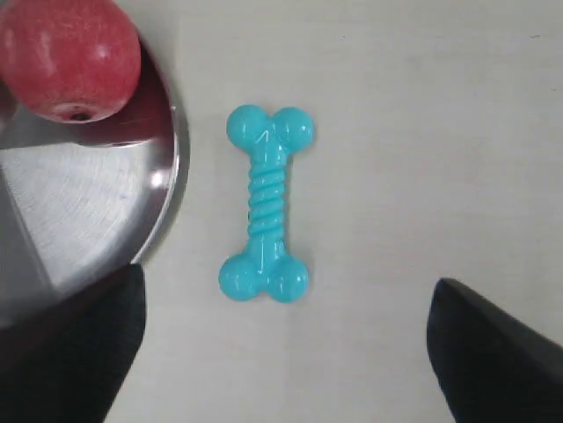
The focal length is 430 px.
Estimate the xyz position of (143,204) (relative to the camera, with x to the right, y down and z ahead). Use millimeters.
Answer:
(-95, 7, 300)

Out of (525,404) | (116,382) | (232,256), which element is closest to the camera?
(525,404)

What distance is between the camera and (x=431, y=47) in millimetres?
320

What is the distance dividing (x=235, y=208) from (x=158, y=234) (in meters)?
0.056

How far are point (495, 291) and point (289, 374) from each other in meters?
0.155

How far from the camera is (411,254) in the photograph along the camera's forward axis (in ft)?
1.008

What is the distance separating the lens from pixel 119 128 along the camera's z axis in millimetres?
306

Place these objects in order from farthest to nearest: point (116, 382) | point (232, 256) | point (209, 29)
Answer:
1. point (209, 29)
2. point (232, 256)
3. point (116, 382)

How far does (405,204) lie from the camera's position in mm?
310

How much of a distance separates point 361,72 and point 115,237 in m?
0.210

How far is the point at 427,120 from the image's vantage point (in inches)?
12.44

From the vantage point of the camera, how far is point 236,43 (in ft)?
1.038

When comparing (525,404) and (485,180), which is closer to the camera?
(525,404)

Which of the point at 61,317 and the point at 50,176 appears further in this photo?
the point at 50,176

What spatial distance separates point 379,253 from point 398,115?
100 mm

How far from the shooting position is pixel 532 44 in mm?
323

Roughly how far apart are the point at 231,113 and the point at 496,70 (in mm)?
197

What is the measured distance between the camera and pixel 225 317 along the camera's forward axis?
0.300 m

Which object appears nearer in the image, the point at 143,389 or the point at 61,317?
the point at 61,317

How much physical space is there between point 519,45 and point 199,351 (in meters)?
0.318

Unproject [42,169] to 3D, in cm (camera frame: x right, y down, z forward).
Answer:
(-16.5, -1.7, 30.3)

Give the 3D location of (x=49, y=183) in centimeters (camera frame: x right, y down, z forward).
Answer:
(-15.9, -0.7, 30.2)

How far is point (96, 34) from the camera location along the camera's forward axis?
0.241 meters
